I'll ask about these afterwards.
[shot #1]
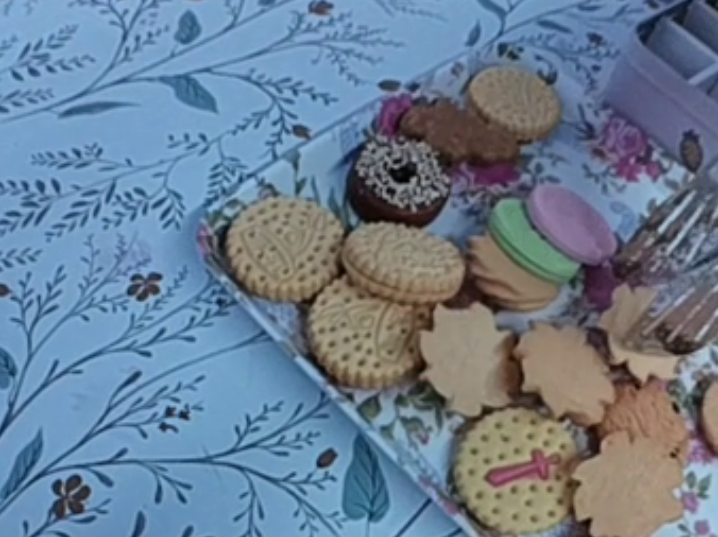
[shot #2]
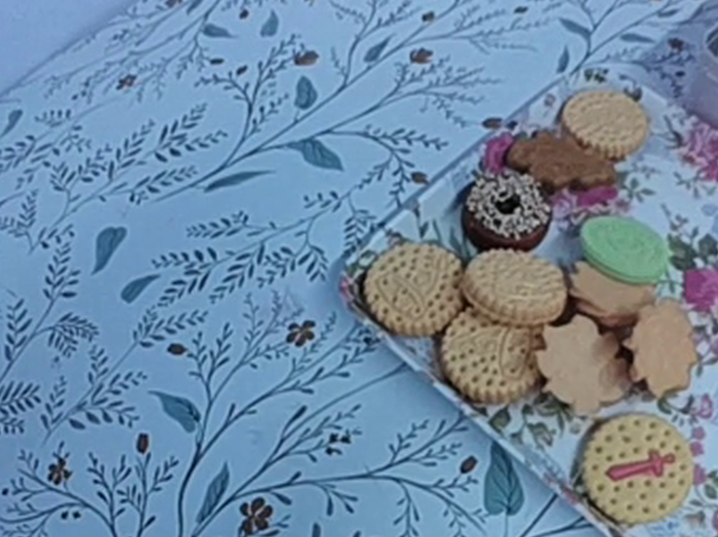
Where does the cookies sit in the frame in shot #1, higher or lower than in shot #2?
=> Lower
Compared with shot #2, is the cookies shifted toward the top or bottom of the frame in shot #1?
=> Bottom
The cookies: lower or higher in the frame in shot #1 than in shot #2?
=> Lower
